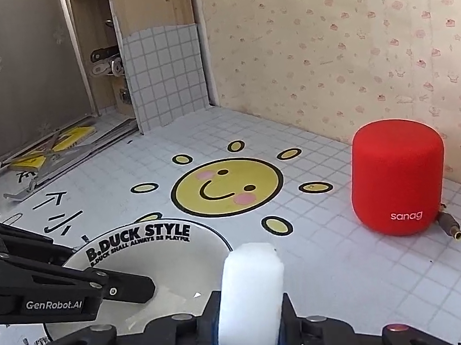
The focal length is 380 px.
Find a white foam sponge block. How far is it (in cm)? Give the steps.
Pixel: (252, 291)
Opposite edges: (219, 321), (279, 325)
Apparent span = sqrt((279 - 219)^2 + (325 - 321)^2) = 60 px
Actual span ≈ 1.7 cm
Distance = focal length * actual span / apparent span = 380 * 1.7 / 60 = 10.8 cm
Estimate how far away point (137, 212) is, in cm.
38.2
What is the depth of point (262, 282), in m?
0.10
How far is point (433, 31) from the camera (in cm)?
29.1
